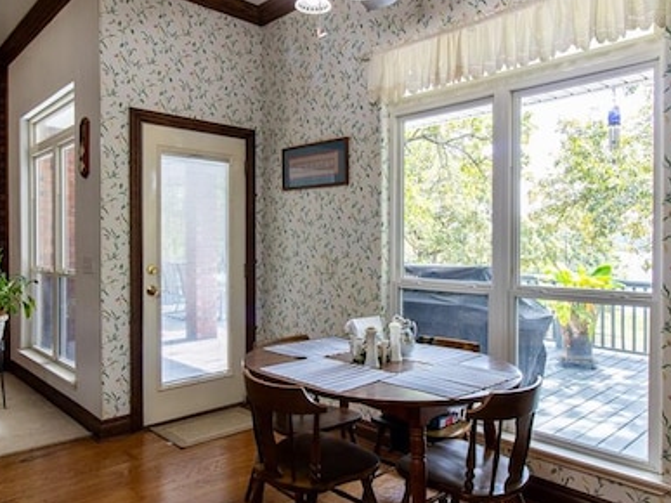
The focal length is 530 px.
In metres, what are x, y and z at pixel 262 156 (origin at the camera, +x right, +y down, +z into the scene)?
(-0.55, -0.71, 4.02)

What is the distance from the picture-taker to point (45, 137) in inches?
175

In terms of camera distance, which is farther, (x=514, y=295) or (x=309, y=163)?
(x=309, y=163)

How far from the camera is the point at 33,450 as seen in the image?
306 centimetres

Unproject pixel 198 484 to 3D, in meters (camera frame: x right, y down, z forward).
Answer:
(-0.69, 1.17, 2.64)

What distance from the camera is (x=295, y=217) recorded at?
375cm

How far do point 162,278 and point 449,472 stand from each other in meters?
2.38

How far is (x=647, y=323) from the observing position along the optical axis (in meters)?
2.22

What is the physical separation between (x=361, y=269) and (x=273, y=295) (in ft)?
3.06

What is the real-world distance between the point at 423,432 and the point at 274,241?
2.41 meters

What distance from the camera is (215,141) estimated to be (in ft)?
12.4

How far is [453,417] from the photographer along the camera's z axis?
2.48 meters

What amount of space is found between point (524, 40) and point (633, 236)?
1.01 metres

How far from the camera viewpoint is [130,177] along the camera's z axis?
3.35 metres

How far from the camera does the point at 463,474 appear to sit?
6.00 feet

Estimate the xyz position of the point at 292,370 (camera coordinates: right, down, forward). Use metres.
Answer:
(-0.17, 0.47, 2.10)

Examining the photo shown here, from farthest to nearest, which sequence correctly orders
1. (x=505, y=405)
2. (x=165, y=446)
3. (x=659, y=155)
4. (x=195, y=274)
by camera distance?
(x=195, y=274) → (x=165, y=446) → (x=659, y=155) → (x=505, y=405)

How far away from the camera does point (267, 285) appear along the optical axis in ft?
13.1

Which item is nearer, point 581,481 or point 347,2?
point 581,481

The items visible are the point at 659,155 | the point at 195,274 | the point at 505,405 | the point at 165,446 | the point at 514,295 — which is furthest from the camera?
the point at 195,274

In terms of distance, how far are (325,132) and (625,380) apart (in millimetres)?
2254

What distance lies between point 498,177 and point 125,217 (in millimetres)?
2252

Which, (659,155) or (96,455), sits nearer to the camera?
(659,155)
